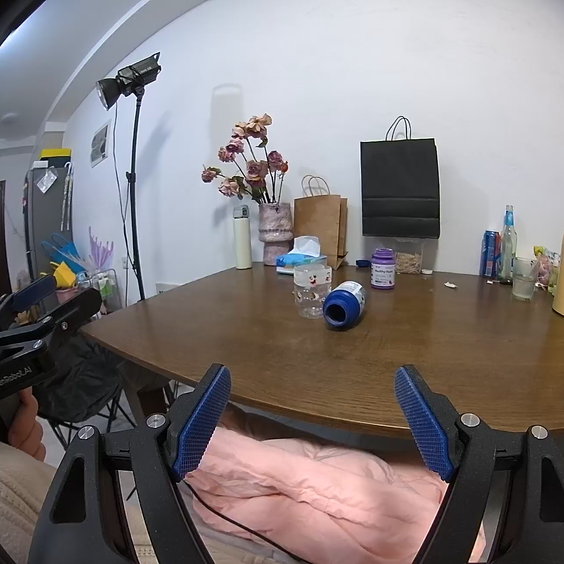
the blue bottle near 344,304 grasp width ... 63 millimetres.
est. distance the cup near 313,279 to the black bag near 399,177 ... 523 millimetres.
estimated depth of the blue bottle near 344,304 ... 412 millimetres.
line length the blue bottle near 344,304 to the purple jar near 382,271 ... 282 millimetres.
